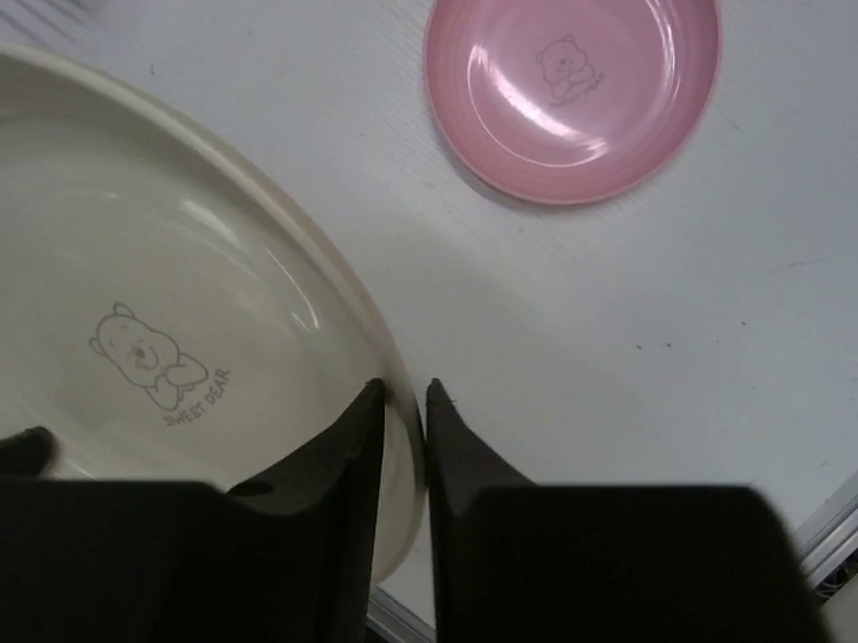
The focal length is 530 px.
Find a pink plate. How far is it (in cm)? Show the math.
Location: (565, 99)
Endpoints: (431, 101), (707, 101)
Size in the image = 707 − 431 = 276 px
Real size ≈ 19.6 cm
Depth = focal length × real size ÷ size in the image = 530 × 19.6 ÷ 276 = 37.6 cm
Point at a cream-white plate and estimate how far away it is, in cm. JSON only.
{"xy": [189, 331], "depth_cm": 18.4}
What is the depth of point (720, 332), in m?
0.396
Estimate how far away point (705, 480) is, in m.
0.414
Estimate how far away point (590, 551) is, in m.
0.031
